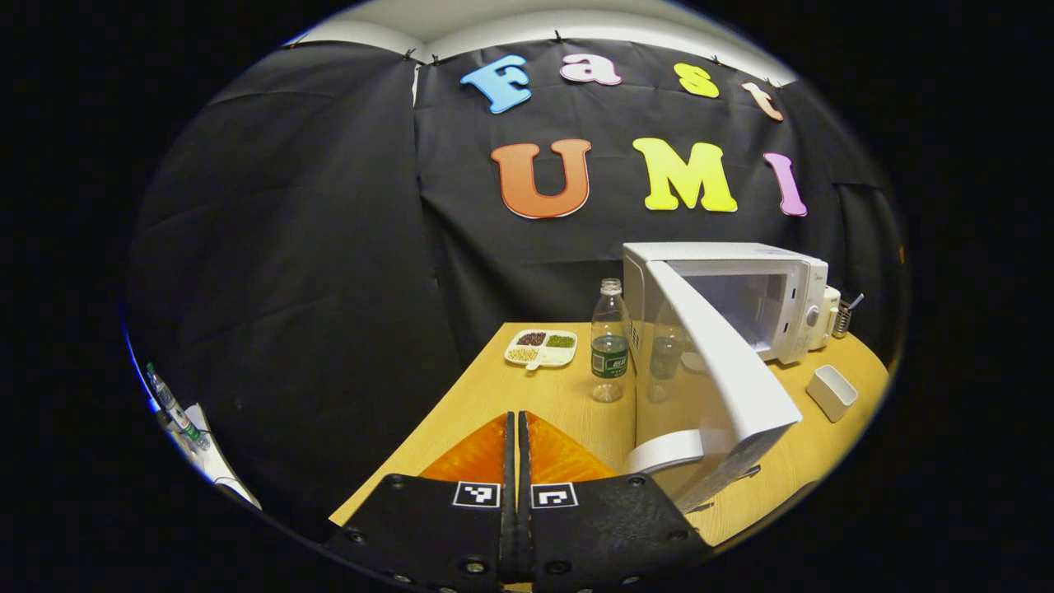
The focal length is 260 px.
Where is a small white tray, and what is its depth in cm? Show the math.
Location: (550, 357)
Edge pixels: (507, 347), (575, 352)
Size in the image = sqrt((575 - 507)^2 + (352 - 347)^2) = 68 px
Real size: about 15.3 cm
Depth = focal length * real size / size in the image = 260 * 15.3 / 68 = 58.5 cm
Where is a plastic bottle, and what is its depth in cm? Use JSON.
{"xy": [609, 359], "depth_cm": 36.1}
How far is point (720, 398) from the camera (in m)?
0.085
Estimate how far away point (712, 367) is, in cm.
10.3
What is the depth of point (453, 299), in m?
0.823
